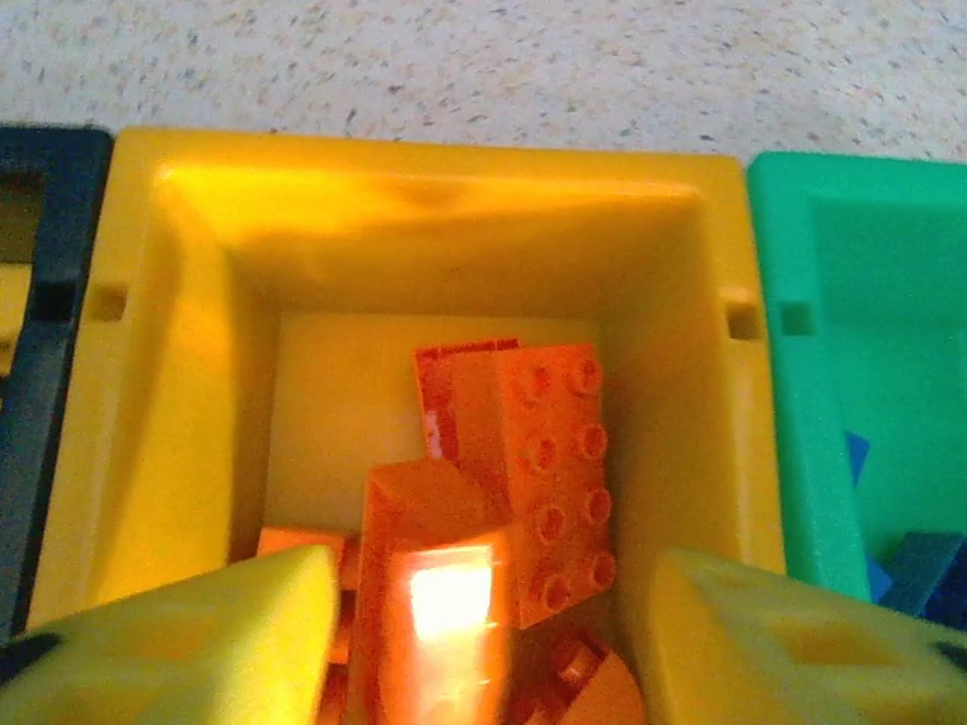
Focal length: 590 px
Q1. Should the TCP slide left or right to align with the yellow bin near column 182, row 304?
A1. left

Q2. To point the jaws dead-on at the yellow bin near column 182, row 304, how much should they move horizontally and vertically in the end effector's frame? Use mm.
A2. 61 millimeters left; 31 millimeters up

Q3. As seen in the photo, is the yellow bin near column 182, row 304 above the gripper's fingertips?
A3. yes

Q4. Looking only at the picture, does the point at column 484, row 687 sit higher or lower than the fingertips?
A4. lower

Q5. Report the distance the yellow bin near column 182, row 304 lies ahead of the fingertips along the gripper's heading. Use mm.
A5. around 39 millimeters

